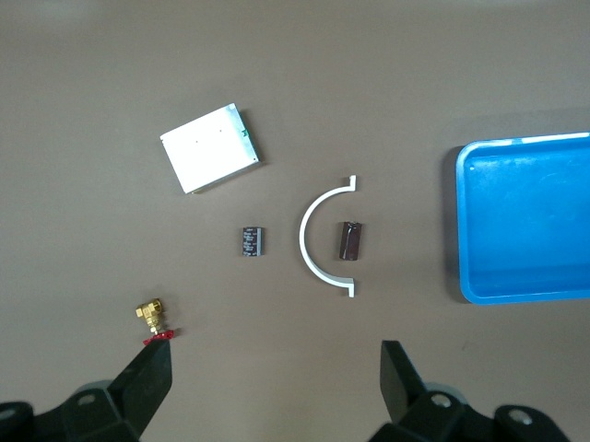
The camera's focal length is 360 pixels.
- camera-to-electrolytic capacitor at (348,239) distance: 58.1 cm
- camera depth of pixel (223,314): 62.6 cm
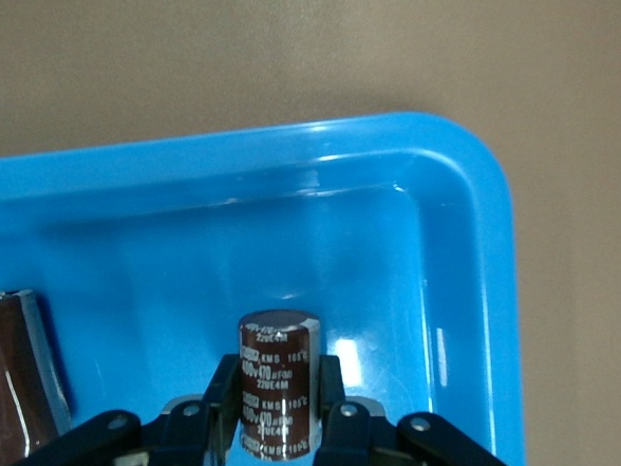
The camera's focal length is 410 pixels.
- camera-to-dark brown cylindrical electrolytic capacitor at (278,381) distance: 13.5 cm
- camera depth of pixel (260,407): 13.7 cm
